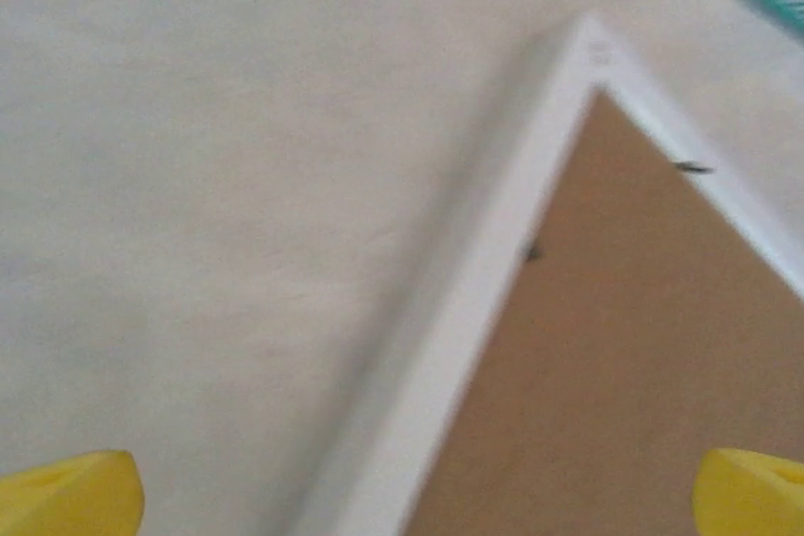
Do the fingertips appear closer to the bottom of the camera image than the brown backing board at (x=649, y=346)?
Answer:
Yes.
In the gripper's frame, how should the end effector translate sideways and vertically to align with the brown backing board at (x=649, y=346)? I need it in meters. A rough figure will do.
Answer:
Aligning the claw with the brown backing board at (x=649, y=346) in the gripper's own frame takes 0.10 m to the right and 0.06 m down.
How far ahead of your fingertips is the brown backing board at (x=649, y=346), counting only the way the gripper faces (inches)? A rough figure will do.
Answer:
5 in forward.
